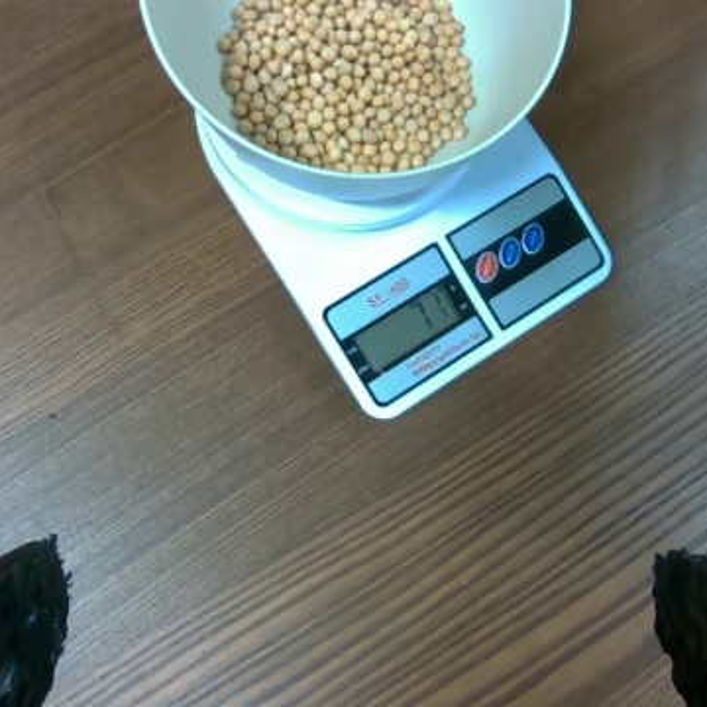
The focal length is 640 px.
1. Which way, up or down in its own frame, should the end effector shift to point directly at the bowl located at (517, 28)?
Up
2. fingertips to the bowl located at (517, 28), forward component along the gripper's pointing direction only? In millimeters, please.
~244 mm
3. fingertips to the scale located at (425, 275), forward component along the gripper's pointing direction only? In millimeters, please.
~229 mm
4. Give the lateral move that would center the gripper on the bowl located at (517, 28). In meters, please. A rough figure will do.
Right 0.06 m
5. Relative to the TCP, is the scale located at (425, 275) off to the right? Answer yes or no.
Yes
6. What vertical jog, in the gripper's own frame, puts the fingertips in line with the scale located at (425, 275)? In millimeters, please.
Down 31 mm
